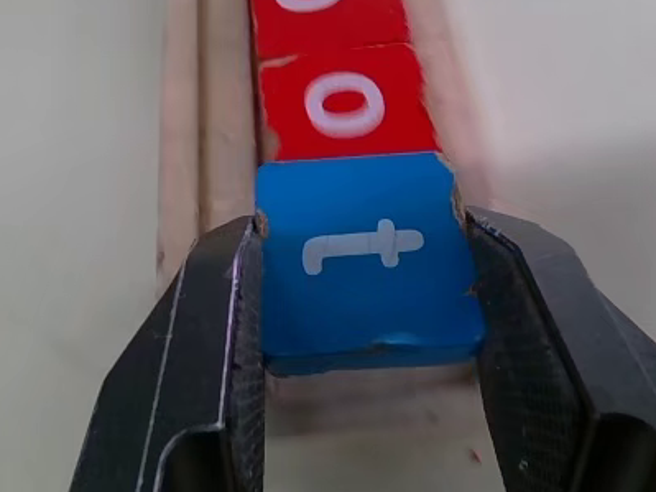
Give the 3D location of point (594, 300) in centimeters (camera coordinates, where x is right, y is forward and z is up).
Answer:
(2.8, 7.0, -0.6)

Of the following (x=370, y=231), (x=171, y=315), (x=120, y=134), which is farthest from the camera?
(x=120, y=134)

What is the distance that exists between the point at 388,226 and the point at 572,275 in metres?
0.028

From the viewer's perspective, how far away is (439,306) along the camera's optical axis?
8.7 cm

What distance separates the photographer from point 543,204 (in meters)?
0.119

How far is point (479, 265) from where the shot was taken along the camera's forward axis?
0.088 meters

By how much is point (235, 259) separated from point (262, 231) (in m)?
0.013

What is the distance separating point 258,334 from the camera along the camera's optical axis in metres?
0.083

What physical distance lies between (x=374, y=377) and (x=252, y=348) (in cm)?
3.2

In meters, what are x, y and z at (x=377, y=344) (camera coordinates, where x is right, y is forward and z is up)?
(0.006, 0.085, -0.013)

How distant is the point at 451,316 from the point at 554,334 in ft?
0.068

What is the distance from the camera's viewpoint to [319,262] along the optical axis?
0.302 feet

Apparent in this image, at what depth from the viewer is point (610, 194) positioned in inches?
4.70

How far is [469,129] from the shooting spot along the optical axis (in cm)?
12.3

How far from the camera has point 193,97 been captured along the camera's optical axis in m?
0.128

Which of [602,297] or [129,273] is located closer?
[602,297]

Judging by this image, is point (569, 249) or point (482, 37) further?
point (482, 37)

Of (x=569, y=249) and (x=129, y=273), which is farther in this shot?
(x=129, y=273)

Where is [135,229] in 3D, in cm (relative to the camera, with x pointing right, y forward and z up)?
(-3.5, 11.8, 0.3)

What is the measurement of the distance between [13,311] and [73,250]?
0.047 ft

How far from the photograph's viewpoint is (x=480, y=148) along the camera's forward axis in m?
0.122

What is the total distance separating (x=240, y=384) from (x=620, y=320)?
0.039m

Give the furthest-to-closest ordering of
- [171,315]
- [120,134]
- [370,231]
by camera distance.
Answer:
[120,134] > [370,231] > [171,315]
